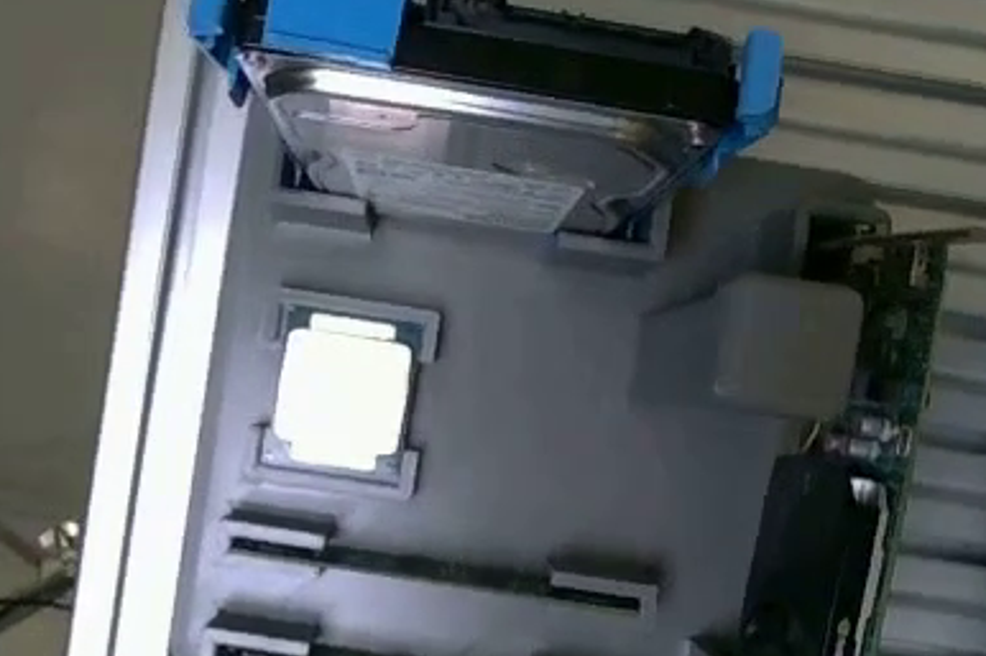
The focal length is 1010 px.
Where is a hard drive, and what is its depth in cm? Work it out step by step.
Location: (473, 108)
Endpoints: (215, 56), (735, 152)
Size in pixels = sqrt((735 - 215)^2 + (152 - 56)^2) = 529 px
Actual size ≈ 11.2 cm
Distance = focal length * actual size / size in pixels = 1010 * 11.2 / 529 = 21.4 cm
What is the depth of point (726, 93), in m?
0.195
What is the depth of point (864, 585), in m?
0.274
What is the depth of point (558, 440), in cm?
34.4
